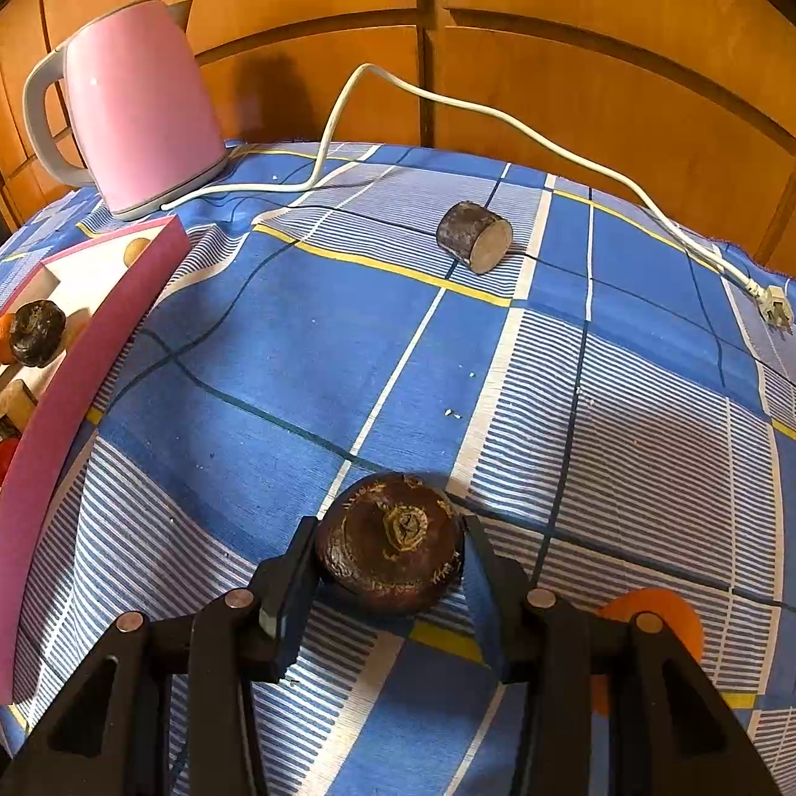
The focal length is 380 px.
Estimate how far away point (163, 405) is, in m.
0.130
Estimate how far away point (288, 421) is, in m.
0.146
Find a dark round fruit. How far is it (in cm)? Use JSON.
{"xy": [388, 541], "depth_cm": 10.2}
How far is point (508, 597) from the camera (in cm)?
7.8
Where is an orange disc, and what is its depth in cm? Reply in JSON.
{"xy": [664, 603], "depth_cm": 7.8}
